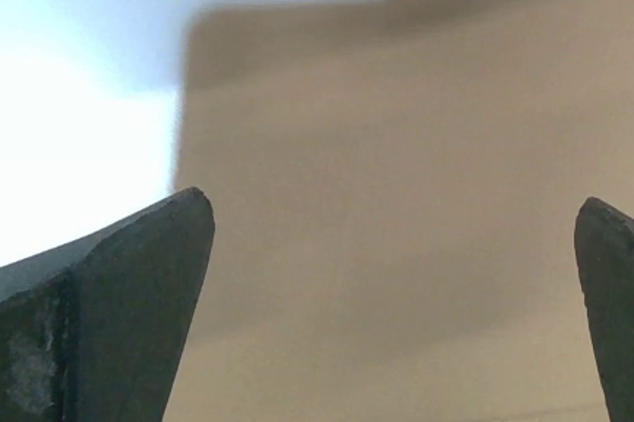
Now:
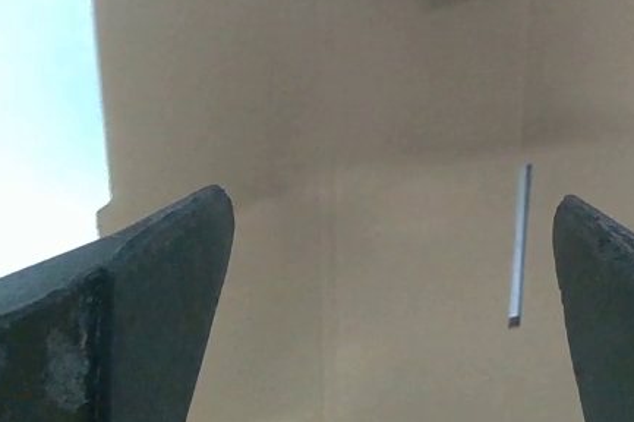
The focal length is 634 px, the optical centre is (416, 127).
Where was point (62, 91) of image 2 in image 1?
out of view
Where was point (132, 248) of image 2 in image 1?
on the gripper
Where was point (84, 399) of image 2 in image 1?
on the gripper
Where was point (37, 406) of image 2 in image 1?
on the gripper
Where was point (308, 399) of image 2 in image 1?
out of view
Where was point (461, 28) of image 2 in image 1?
out of view
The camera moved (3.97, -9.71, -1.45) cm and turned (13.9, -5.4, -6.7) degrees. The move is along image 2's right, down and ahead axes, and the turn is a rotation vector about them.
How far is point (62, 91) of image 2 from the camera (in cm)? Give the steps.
In image 1: out of view, so can't triangulate
Depth by eye ≈ 17.8 cm
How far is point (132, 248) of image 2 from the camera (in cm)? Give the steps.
In image 1: it moves with the camera, so can't triangulate
Depth by eye ≈ 10.2 cm
